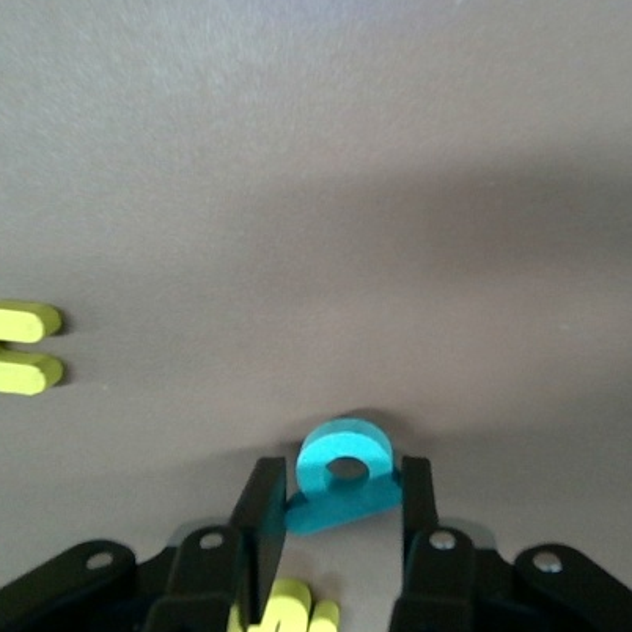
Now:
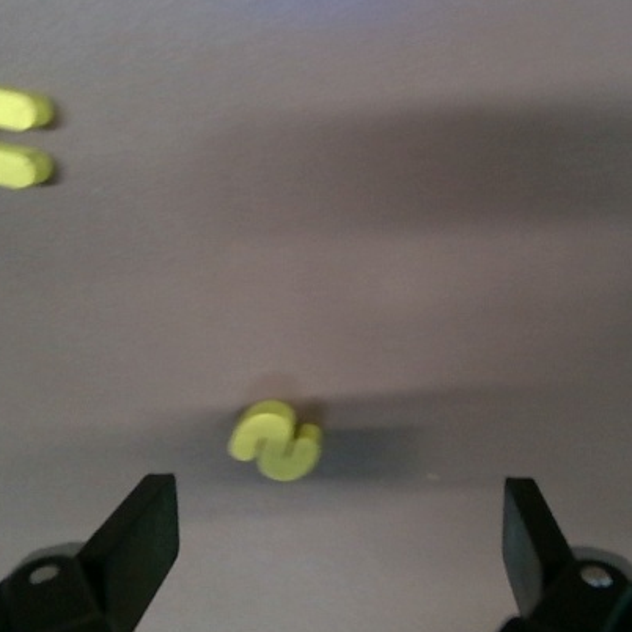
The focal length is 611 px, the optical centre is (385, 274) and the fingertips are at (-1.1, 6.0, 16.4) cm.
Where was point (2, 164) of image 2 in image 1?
[17, 373]
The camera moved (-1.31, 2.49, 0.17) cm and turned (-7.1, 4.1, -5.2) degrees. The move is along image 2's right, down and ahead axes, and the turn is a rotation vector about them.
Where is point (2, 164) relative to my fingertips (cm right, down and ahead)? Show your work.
Match in image 1: (17, 373)
Lens distortion: small
Corrected for the turn = (17, 373) rotated by (7.1, -4.1, 5.2) degrees = (-46, 262)
Disparity in y = 262 - 164 = 98 px
Pixels from centre = 262 - 274 = -12 px
Depth = (focal length * move down - pixels from centre * move ahead) / disparity = (611 * 2.49 - (-12) * 0.17) / 98 = (1521.39 - (-2.04)) / 98 = 1523.43 / 98 = 15.5 cm
Right of the camera: about -9.9 cm
Down from the camera: about -2.8 cm
From the fingertips = (right, down, depth) - fingertips = (-9.9, -2.8, 15.5) - (-1.1, 6.0, 16.4) = (-8.8, -8.8, -0.9) cm
Between the fingers? no
